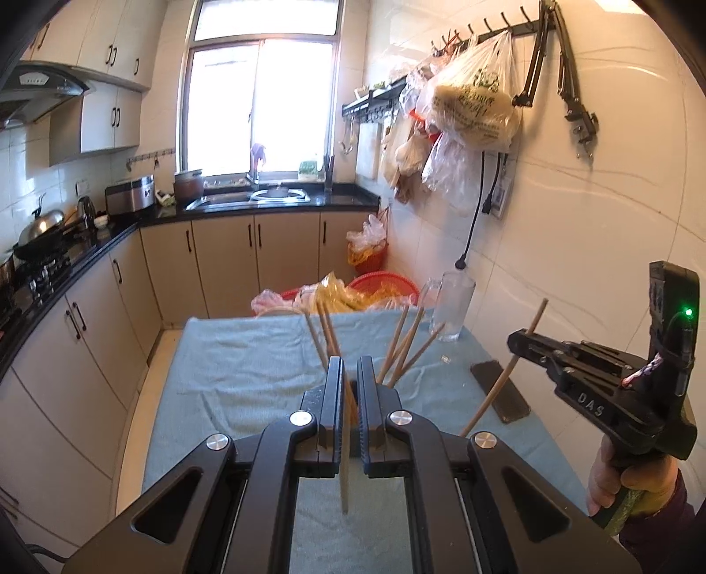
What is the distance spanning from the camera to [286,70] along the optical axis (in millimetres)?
1441

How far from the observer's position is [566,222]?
0.438m

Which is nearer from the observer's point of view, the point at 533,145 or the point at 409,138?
the point at 533,145

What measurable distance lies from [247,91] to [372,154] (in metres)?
1.090

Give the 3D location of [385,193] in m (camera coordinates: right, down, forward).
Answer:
(0.188, -0.551, 1.406)

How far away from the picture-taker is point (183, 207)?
1.381 metres

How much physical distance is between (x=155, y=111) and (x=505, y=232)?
2.228 meters

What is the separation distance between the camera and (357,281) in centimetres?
111.1

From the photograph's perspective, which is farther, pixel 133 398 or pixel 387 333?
pixel 133 398

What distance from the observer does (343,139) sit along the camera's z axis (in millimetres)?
1689

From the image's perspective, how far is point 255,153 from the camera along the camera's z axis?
58.49 inches

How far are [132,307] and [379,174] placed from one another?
5.200 feet

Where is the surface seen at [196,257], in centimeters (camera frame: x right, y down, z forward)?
(-89.6, -21.0, 137.7)

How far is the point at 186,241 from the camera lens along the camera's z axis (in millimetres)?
1314

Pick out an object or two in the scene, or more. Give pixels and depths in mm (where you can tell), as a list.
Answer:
- wooden chopstick [344, 476]
- red basket [385, 277]: 1105 mm

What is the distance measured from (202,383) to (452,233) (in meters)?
0.850

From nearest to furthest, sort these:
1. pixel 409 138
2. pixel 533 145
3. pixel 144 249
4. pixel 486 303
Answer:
pixel 533 145, pixel 486 303, pixel 409 138, pixel 144 249

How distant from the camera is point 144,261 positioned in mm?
1267
